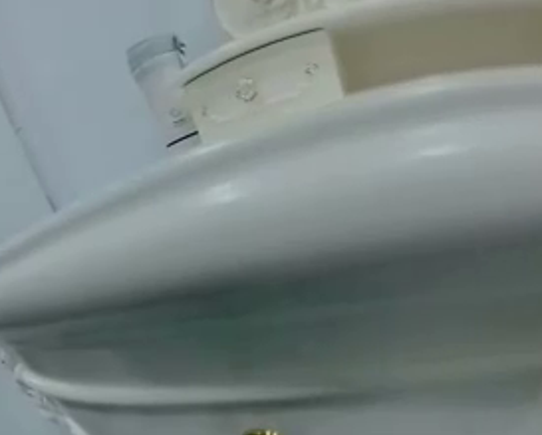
Ranking pixel (88, 98) and pixel (352, 96) by depth, the farther comes out as pixel (88, 98).
Pixel (312, 62) lies at a distance from pixel (26, 159) of about 798mm.
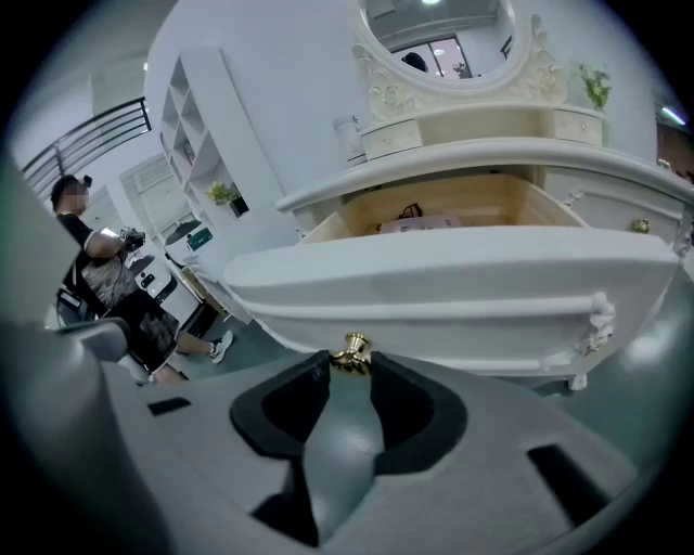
Ranking pixel (262, 231) and pixel (459, 217) by depth, the farther comes out as pixel (262, 231).
Pixel (423, 217) lies at a distance from pixel (262, 231) of about 802mm.
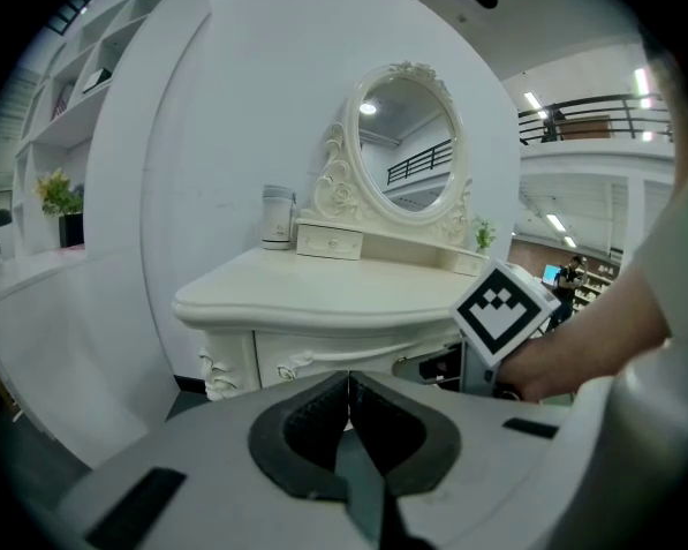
Ranking pixel (441, 393) and the jar near (278, 217) by depth, the farther comes out as the jar near (278, 217).
Pixel (407, 271) lies at a distance from the small box drawer near (330, 239) of about 222mm.
